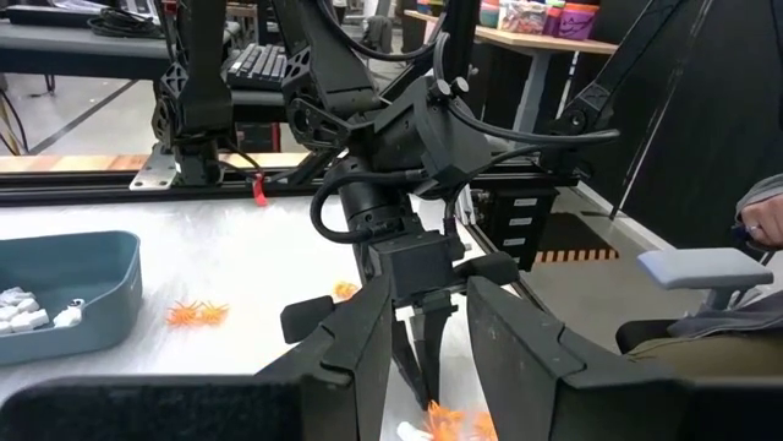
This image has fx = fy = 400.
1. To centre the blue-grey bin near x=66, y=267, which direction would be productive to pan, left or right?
left
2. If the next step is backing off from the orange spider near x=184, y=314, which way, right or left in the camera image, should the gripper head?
right
